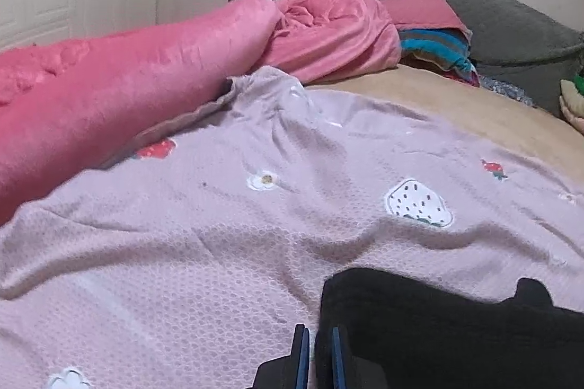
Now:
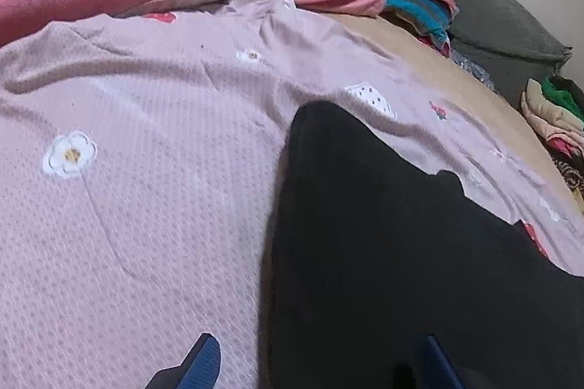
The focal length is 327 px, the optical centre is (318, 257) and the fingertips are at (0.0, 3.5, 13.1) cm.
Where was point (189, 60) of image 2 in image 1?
[178, 230]
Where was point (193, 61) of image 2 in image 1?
[182, 232]
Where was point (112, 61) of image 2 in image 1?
[92, 251]
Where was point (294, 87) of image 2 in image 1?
[316, 242]
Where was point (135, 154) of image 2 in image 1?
out of view
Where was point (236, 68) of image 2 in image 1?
[236, 230]
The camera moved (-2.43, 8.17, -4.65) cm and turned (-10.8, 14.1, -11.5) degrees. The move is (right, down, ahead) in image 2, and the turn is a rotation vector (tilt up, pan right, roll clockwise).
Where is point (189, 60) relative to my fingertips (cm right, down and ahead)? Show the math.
In image 1: (178, 230)
Lens distortion: too large to triangulate
Estimated depth ≈ 20.9 cm
Right of the camera ≈ -10.2 cm
Down from the camera ≈ -15.5 cm
Offset = (right, down, depth) - fingertips = (-10.2, -15.5, 20.9) - (0.0, 3.5, 13.1) = (-10.2, -19.0, 7.8) cm
Between the fingers? no
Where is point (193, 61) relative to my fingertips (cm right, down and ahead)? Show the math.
In image 1: (182, 232)
Lens distortion: too large to triangulate
Estimated depth ≈ 21.0 cm
Right of the camera ≈ -9.9 cm
Down from the camera ≈ -15.4 cm
Offset = (right, down, depth) - fingertips = (-9.9, -15.4, 21.0) - (0.0, 3.5, 13.1) = (-9.9, -18.9, 7.9) cm
Between the fingers? no
